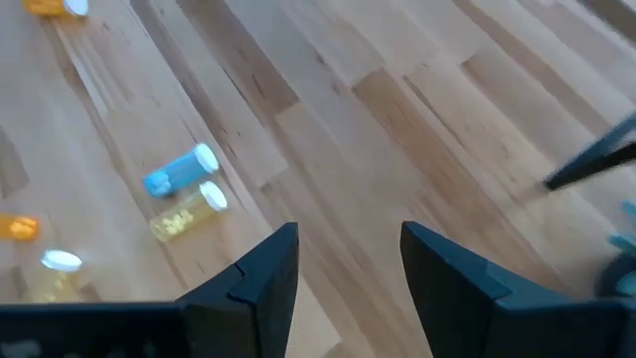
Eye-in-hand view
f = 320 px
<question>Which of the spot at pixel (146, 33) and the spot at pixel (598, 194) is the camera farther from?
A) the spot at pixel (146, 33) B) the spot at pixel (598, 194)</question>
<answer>A) the spot at pixel (146, 33)</answer>
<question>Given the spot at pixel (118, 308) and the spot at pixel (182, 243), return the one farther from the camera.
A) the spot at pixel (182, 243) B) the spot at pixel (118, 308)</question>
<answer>A) the spot at pixel (182, 243)</answer>
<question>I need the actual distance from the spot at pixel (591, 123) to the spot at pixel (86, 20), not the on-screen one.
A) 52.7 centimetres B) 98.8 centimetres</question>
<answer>A) 52.7 centimetres</answer>
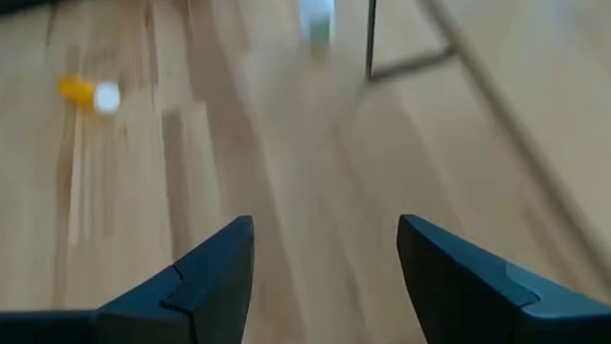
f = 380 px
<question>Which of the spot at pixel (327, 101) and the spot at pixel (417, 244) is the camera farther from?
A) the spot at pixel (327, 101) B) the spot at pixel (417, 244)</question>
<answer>A) the spot at pixel (327, 101)</answer>
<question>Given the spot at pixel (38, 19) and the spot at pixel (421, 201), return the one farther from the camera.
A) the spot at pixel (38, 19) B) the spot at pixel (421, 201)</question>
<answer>A) the spot at pixel (38, 19)</answer>
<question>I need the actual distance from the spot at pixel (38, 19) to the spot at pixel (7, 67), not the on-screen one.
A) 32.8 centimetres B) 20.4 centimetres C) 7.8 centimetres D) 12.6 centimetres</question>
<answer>C) 7.8 centimetres</answer>
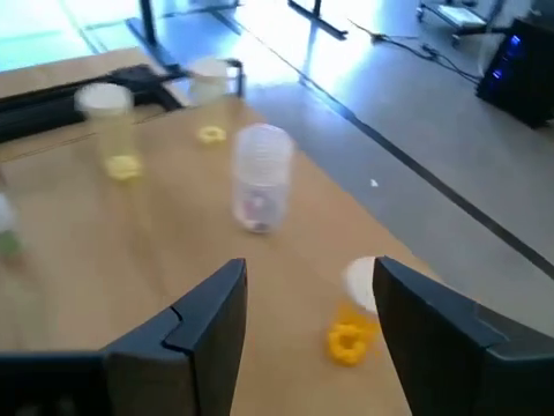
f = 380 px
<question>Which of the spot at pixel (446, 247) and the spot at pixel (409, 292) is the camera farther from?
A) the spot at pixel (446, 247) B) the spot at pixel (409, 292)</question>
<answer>A) the spot at pixel (446, 247)</answer>
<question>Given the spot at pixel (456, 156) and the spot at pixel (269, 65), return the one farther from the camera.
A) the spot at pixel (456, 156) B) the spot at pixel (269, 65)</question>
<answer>B) the spot at pixel (269, 65)</answer>
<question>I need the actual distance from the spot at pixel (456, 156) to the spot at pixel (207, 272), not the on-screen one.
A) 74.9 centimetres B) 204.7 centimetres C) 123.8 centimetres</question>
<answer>B) 204.7 centimetres</answer>
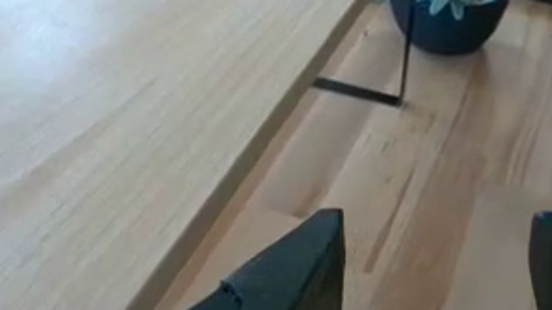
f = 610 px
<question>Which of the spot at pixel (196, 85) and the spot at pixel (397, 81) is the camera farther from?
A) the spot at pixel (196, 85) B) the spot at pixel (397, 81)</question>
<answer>B) the spot at pixel (397, 81)</answer>
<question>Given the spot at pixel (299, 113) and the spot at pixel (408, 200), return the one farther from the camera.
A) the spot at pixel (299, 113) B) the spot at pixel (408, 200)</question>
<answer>A) the spot at pixel (299, 113)</answer>
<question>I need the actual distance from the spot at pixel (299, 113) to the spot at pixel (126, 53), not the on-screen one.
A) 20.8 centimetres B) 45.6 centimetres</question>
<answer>A) 20.8 centimetres</answer>
